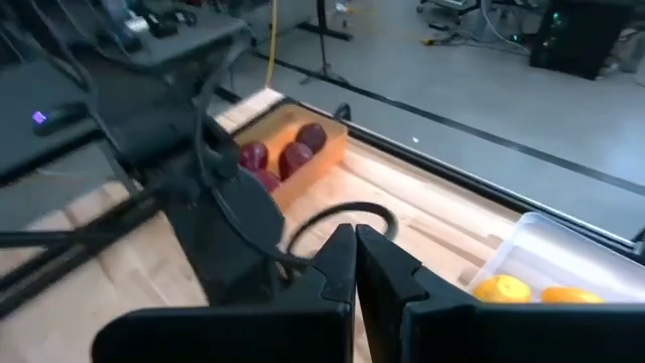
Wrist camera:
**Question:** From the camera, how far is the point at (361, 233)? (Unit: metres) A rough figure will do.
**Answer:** 0.10 metres

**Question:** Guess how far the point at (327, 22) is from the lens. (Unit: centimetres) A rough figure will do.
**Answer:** 373 centimetres

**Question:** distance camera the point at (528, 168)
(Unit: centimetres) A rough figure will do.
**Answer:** 192 centimetres

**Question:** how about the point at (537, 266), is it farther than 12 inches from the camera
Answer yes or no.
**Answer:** yes

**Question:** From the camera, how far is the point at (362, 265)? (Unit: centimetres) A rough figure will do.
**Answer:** 9 centimetres

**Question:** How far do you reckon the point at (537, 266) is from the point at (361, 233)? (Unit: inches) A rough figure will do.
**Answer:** 20 inches

